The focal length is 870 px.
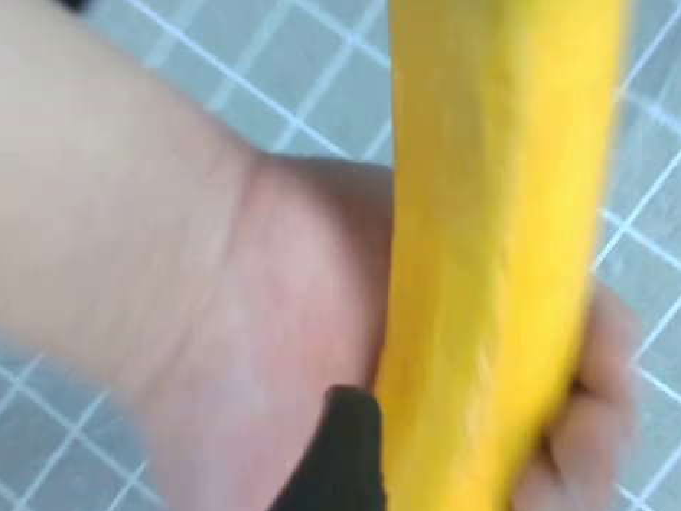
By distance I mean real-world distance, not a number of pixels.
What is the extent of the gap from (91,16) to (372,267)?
346mm

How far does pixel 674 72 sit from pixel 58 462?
0.354 metres

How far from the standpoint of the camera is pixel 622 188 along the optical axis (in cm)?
39.6

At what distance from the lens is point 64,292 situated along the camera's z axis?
0.157 meters

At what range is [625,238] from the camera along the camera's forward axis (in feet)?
1.301

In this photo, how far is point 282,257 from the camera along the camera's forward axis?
0.168 meters

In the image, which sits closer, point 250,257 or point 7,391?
point 250,257

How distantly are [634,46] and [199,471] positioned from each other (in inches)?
12.19

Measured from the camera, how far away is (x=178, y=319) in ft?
0.542

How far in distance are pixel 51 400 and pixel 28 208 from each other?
0.333 meters

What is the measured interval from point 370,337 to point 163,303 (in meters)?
0.041

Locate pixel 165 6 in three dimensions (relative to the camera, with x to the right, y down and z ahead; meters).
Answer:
(-0.091, -0.129, 0.454)

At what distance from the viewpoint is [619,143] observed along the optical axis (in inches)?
15.65

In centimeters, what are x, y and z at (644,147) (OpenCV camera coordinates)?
(13.5, -4.8, 39.7)

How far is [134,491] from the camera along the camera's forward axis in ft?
1.446

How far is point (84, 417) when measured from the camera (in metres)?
0.449

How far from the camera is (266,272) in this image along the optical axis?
167 mm

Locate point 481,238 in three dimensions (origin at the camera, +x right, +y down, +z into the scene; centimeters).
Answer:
(2.3, -0.3, 14.1)

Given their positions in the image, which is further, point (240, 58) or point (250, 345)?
point (240, 58)

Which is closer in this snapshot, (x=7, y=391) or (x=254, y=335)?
(x=254, y=335)

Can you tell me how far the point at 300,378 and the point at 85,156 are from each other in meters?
0.058
